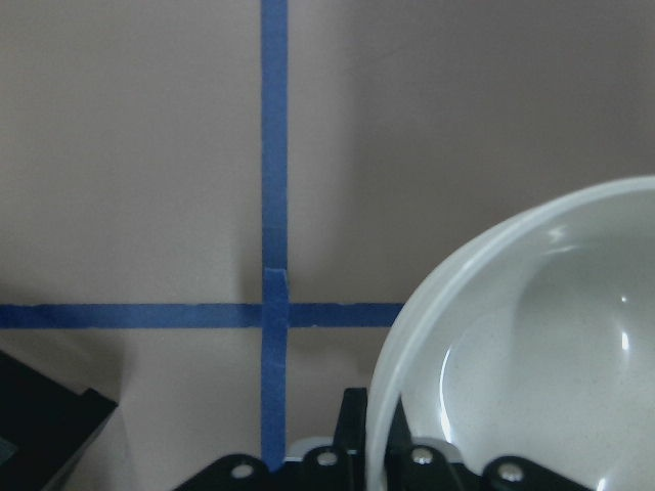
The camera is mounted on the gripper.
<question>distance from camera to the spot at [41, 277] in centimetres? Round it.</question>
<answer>19 cm</answer>
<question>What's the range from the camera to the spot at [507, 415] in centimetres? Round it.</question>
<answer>18 cm</answer>
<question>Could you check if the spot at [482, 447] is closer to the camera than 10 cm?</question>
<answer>no</answer>
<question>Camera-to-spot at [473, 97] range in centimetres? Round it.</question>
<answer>18 cm</answer>
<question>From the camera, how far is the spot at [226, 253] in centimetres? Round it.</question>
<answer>19 cm</answer>
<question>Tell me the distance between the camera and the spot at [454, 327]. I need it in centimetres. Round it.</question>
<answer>18 cm</answer>
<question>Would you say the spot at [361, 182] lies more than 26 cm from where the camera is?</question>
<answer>no</answer>
